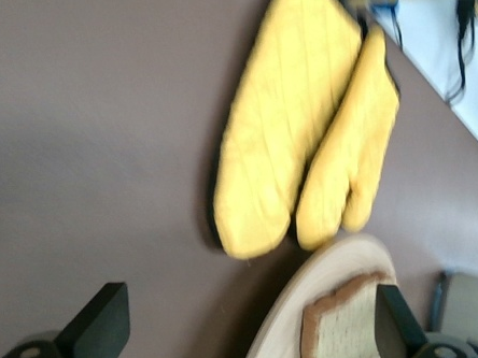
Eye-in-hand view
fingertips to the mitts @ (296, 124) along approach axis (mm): 188
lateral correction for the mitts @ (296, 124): right
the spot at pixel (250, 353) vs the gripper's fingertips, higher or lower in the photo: lower
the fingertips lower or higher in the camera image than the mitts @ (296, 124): lower
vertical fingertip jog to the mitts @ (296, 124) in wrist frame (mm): up by 68
